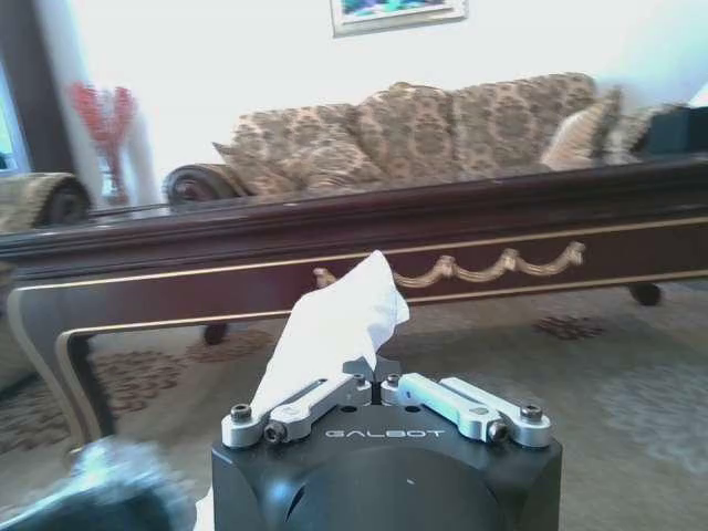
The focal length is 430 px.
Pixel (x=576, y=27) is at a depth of two hundred forty-nine centimetres.
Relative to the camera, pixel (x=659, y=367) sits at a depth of one hundred four centimetres.
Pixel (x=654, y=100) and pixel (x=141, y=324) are two hundred ninety-eight centimetres apart.
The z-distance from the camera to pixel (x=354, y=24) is two hundred fifty-seven centimetres.
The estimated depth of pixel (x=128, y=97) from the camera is two hundred sixty-nine centimetres.
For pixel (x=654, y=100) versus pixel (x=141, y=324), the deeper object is pixel (x=654, y=100).
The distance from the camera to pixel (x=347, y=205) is seventy-one centimetres.
